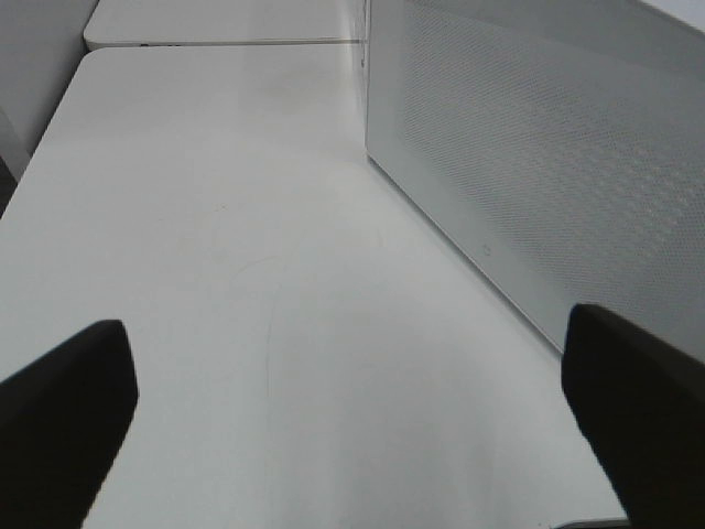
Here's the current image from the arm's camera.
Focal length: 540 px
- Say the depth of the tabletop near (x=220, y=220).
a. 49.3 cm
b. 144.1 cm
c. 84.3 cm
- a. 49.3 cm
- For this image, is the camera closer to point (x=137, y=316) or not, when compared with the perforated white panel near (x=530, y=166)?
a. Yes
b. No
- b. No
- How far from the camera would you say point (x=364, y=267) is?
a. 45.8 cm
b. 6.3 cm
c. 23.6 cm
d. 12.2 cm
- a. 45.8 cm
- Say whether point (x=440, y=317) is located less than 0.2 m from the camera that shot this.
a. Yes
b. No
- b. No
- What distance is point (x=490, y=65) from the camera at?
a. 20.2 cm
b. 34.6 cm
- b. 34.6 cm
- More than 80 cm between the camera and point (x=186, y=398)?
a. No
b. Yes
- a. No
